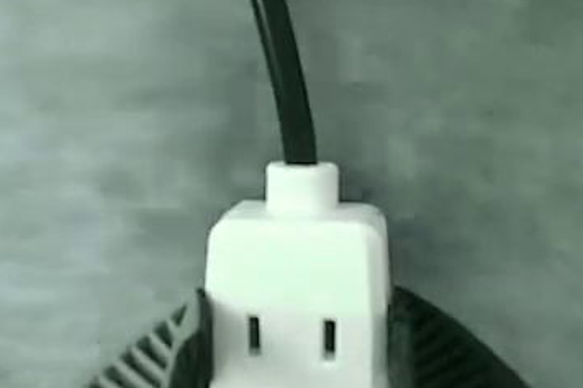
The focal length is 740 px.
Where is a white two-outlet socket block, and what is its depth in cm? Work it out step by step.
Position in the image: (297, 269)
Edge pixels: (214, 337), (387, 340)
Size in pixels = sqrt((387 - 214)^2 + (340 - 337)^2) = 173 px
True size: about 2.7 cm
Distance = focal length * true size / size in pixels = 740 * 2.7 / 173 = 11.5 cm
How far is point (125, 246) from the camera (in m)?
0.127
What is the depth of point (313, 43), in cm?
11.9
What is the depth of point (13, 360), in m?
0.131
